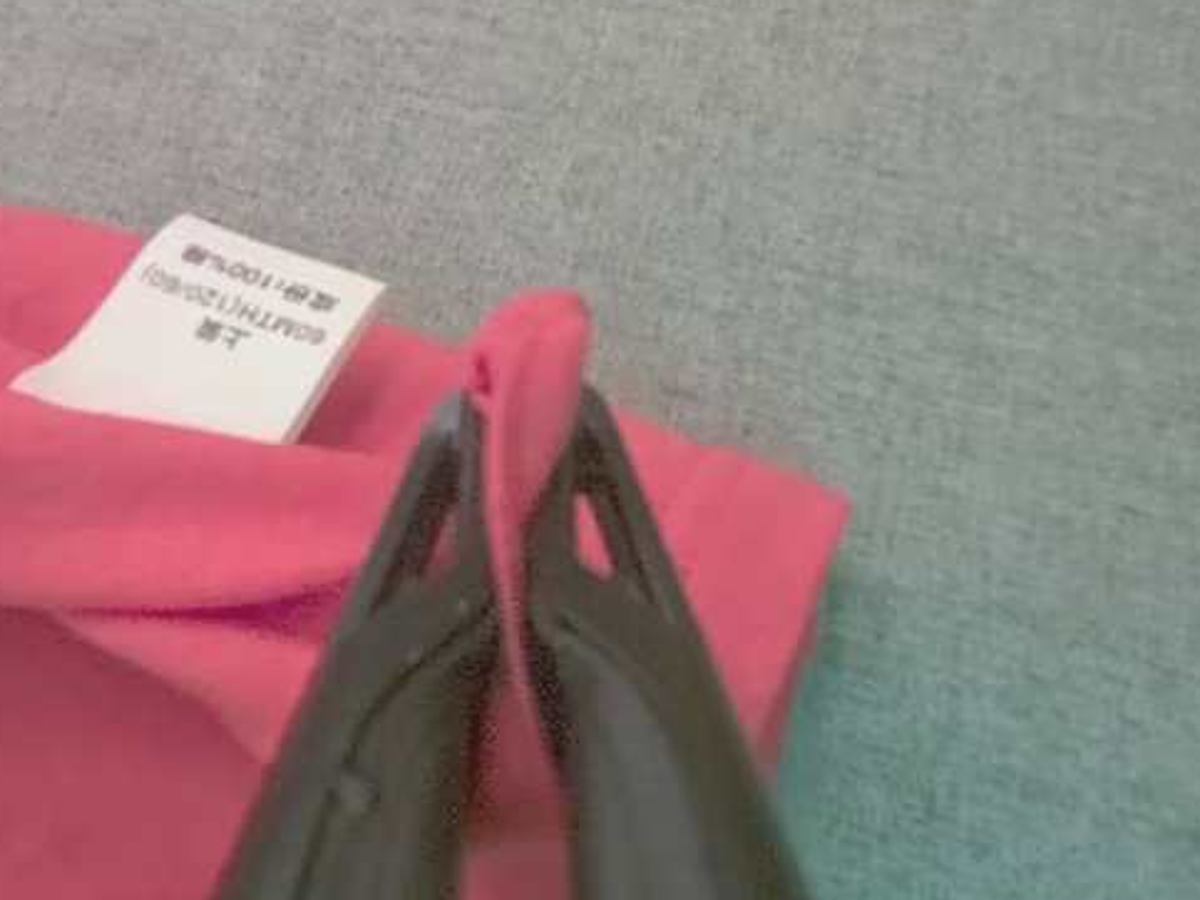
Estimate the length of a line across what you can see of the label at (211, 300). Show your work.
Physical size ≈ 2.2 cm
Edge pixels: (170, 423), (235, 232)
Size in the image = √((235 - 170)² + (423 - 232)²) = 202 px
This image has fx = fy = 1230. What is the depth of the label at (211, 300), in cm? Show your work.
Distance = focal length · physical size / size in the image = 1230 · 2.2 / 202 = 13.4 cm
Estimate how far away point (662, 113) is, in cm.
19.0
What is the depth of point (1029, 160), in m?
0.180
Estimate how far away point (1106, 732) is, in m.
0.141
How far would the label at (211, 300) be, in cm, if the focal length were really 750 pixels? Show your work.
Distance = focal length · physical size / size in the image = 750 · 2.2 / 202 = 8.2 cm
